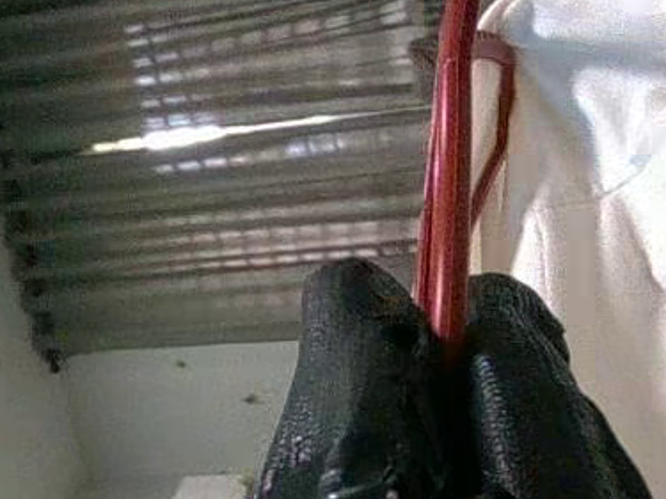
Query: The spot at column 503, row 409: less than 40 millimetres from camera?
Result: No.
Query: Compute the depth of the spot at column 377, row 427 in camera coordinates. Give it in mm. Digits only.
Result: 62
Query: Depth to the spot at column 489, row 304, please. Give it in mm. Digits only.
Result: 82
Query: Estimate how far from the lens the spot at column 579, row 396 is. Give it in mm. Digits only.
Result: 69
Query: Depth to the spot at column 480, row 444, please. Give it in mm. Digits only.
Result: 66
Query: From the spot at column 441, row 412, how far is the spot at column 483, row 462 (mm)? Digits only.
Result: 7
